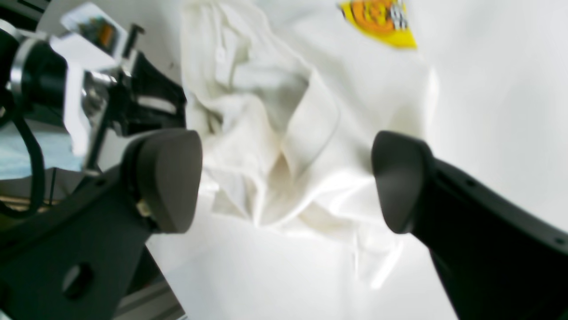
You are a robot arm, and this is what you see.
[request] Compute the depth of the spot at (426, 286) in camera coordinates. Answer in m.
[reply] 0.206 m
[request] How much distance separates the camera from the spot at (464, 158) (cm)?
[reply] 20.3 cm
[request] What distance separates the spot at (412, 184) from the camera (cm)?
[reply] 7.4 cm
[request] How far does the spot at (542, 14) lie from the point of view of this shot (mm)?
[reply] 192 mm
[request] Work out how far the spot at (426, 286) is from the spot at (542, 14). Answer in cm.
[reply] 24.3 cm
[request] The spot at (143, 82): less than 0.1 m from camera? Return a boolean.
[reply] false
